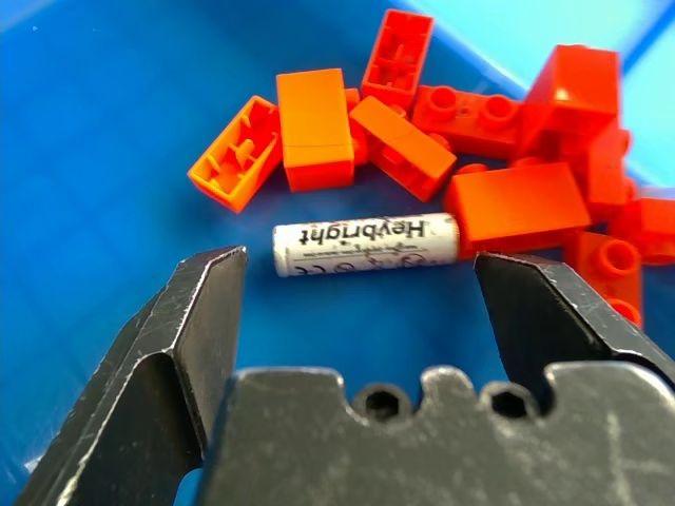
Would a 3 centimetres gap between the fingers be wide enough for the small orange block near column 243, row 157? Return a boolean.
True
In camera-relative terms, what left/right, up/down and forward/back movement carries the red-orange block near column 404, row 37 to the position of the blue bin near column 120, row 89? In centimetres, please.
Left: 9.8 centimetres, down: 1.2 centimetres, forward: 1.2 centimetres
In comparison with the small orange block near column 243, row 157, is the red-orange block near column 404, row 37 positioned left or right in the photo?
Right
